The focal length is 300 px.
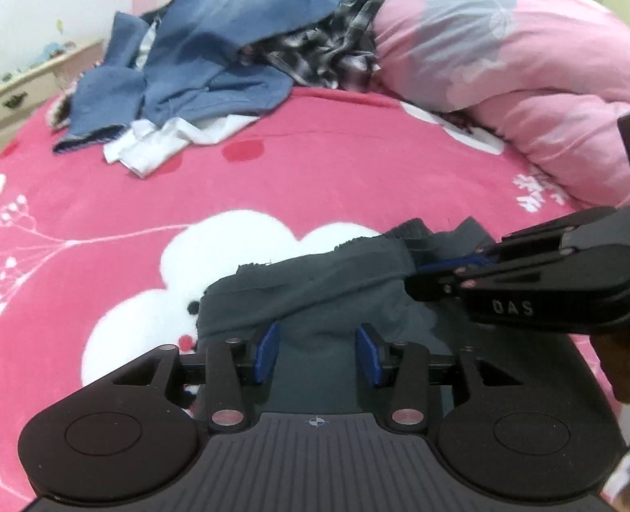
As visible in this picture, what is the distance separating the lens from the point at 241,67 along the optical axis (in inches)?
15.55

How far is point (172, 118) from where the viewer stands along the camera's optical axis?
0.316 meters

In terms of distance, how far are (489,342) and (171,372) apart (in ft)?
0.507

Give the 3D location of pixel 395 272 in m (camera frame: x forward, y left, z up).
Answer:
(0.168, -0.045, -0.009)

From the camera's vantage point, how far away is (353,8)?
38.9 cm

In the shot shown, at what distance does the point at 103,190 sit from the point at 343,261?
0.846 ft

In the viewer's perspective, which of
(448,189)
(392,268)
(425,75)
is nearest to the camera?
(392,268)

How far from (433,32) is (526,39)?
0.450ft

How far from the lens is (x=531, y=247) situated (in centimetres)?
14.9

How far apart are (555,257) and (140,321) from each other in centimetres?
23.5

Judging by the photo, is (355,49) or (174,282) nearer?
(174,282)

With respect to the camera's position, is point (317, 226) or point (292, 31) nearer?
point (317, 226)

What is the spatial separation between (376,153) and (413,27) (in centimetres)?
23.6

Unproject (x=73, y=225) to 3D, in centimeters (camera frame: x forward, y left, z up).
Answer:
(21.7, 22.4, 2.9)

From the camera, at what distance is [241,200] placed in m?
0.255

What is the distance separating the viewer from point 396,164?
0.309m

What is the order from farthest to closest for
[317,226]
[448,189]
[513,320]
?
[448,189], [317,226], [513,320]

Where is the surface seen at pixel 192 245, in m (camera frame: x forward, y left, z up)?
(0.218, 0.092, 0.008)

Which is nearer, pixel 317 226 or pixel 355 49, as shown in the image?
pixel 317 226

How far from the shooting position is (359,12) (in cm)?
39.0

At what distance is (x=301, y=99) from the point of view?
1.346 ft

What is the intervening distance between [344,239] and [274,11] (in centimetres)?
40.4

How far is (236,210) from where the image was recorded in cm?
24.8
